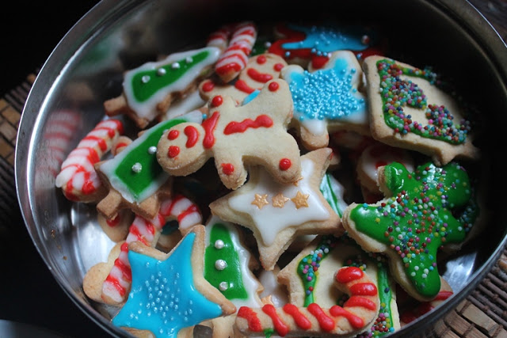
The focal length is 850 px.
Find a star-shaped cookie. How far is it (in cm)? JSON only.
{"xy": [281, 206], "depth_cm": 43.4}
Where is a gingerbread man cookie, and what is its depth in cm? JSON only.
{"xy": [236, 139], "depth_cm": 43.0}
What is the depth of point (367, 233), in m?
0.420
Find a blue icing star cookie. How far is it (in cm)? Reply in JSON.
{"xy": [327, 99], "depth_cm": 45.5}
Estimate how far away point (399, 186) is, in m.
0.430
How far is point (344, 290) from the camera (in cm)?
42.1
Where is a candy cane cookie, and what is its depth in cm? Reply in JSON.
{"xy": [146, 237], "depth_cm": 45.6}
